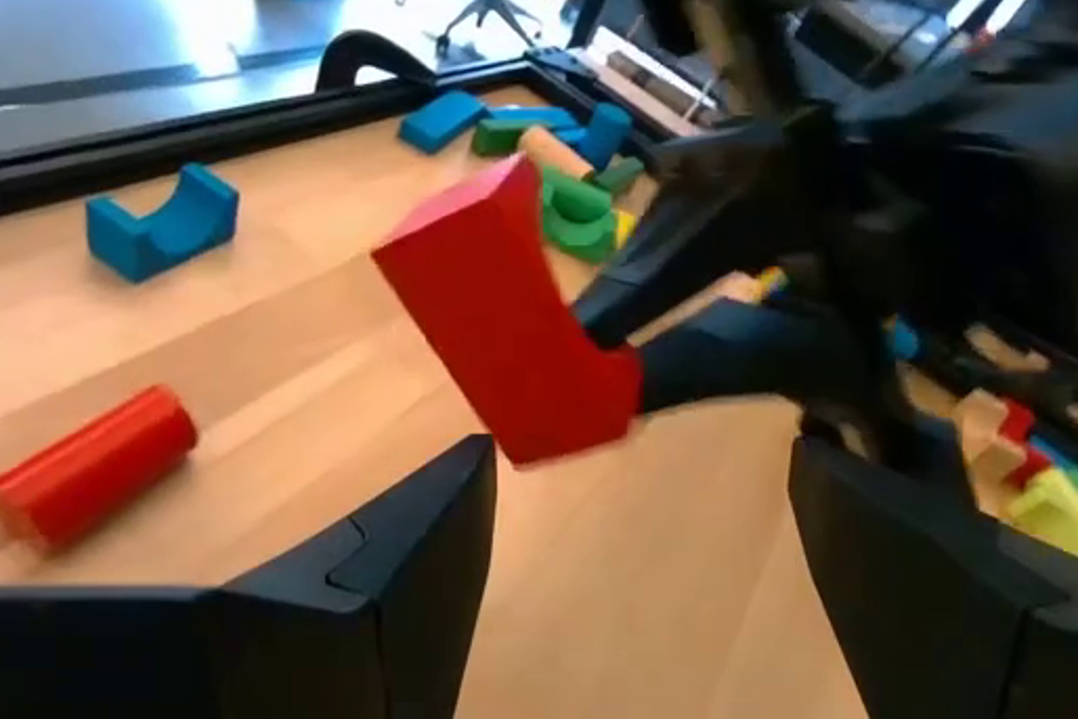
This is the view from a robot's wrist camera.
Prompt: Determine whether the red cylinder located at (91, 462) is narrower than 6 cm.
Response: Yes

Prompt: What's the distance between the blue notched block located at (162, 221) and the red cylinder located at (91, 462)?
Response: 14.4 cm

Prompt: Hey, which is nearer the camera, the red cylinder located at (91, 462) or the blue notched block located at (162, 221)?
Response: The red cylinder

